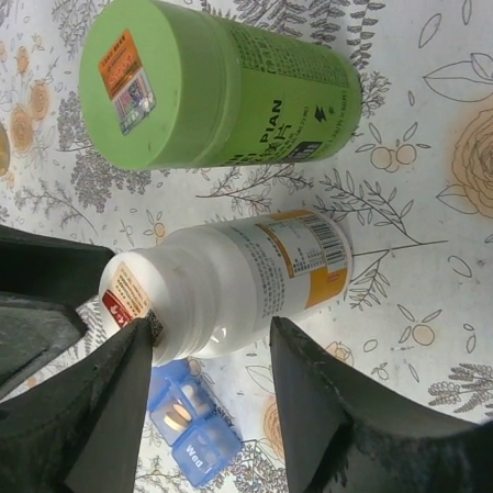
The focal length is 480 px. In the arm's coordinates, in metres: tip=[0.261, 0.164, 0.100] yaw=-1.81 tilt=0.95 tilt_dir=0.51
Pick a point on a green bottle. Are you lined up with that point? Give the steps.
Green bottle: at (210, 92)
Going straight down, the gripper lands at: (245, 314)
Error right in the picture ~ -0.001 m
Error up in the picture ~ 0.070 m
Picture right, in the arm's axes = (cos(yaw), sin(yaw)) = (cos(-1.81), sin(-1.81)) = (-0.237, -0.972)
Picture up, in the arm's axes = (-sin(yaw), cos(yaw)) = (0.972, -0.237)
Move = error right * picture right + error up * picture up = -0.001 * (-0.237, -0.972) + 0.070 * (0.972, -0.237) = (0.068, -0.016) m
New position = tip + move = (0.261, 0.164) + (0.068, -0.016) = (0.329, 0.148) m
Distance to move = sqrt(0.068**2 + (-0.016)**2) = 0.070 m
Lined up (within 0.02 m)? 0.070 >= 0.02, so no
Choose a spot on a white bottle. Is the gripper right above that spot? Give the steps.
White bottle: at (236, 273)
Going straight down, the gripper lands at: (245, 314)
Error right in the picture ~ -0.004 m
Error up in the picture ~ 0.013 m
Picture right, in the arm's axes = (cos(yaw), sin(yaw)) = (cos(-1.81), sin(-1.81)) = (-0.237, -0.972)
Picture up, in the arm's axes = (-sin(yaw), cos(yaw)) = (0.972, -0.237)
Move = error right * picture right + error up * picture up = -0.004 * (-0.237, -0.972) + 0.013 * (0.972, -0.237) = (0.014, 0.001) m
New position = tip + move = (0.261, 0.164) + (0.014, 0.001) = (0.275, 0.165) m
Distance to move = sqrt(0.014**2 + 0.001**2) = 0.014 m
Lined up (within 0.02 m)? 0.014 < 0.02, so yes
